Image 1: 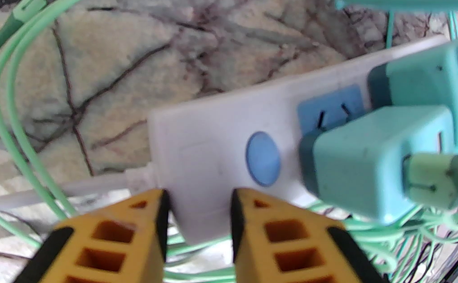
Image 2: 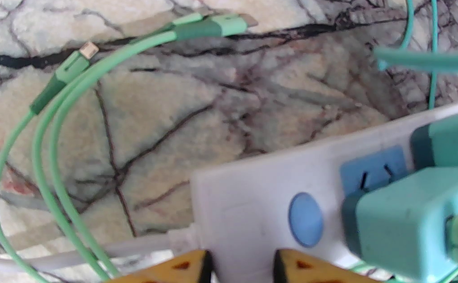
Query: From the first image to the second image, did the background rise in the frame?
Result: no
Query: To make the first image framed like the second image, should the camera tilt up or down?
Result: up
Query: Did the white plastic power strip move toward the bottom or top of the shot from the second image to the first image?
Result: top
